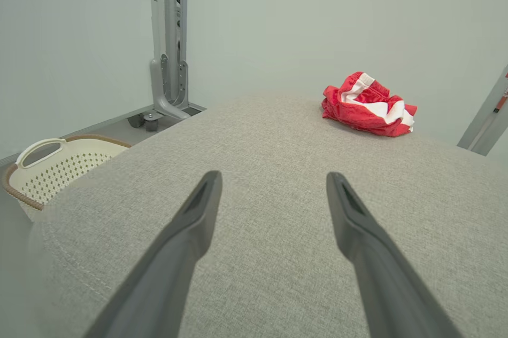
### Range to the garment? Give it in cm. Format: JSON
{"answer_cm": 39.6}

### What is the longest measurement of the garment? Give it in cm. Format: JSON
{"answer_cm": 16.3}

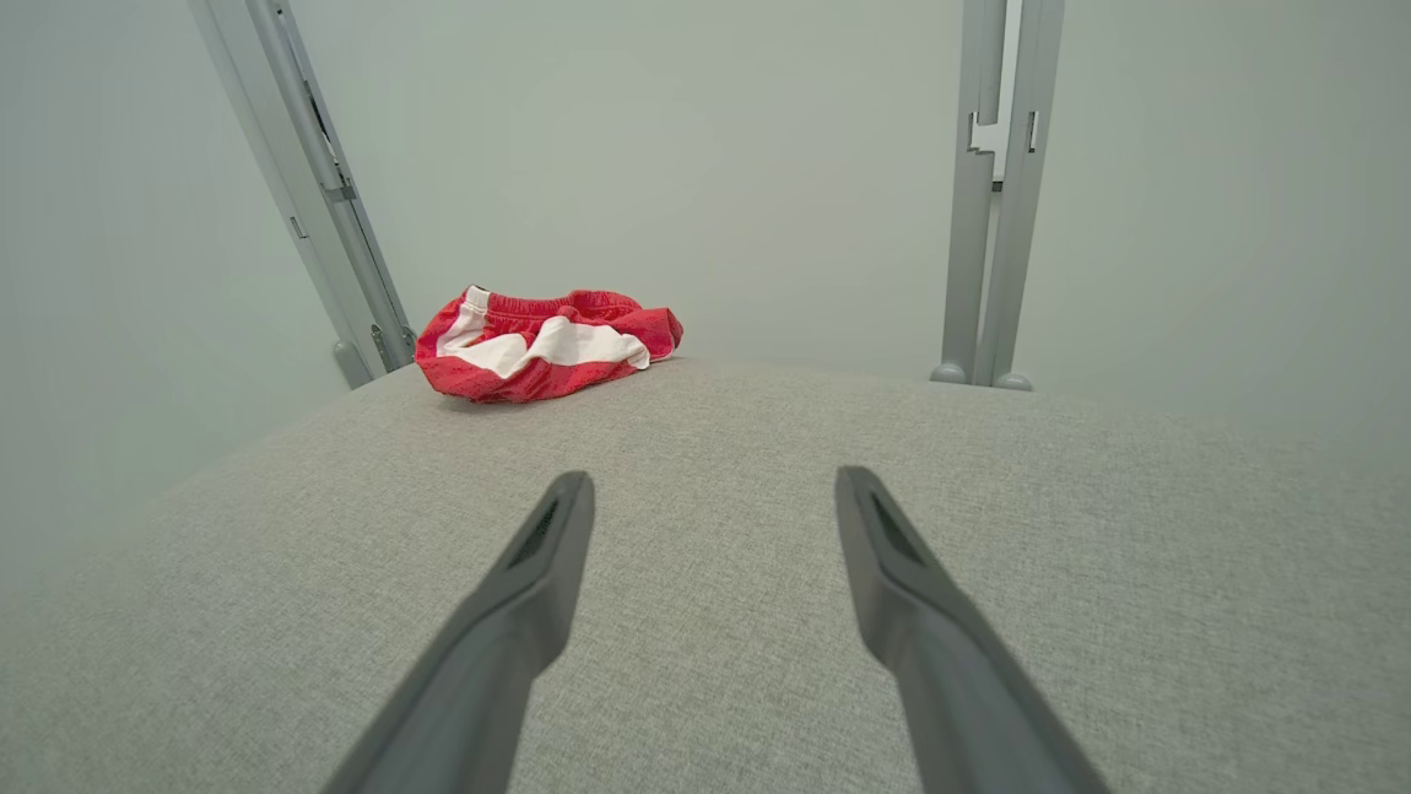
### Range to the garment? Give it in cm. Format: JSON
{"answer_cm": 44.6}

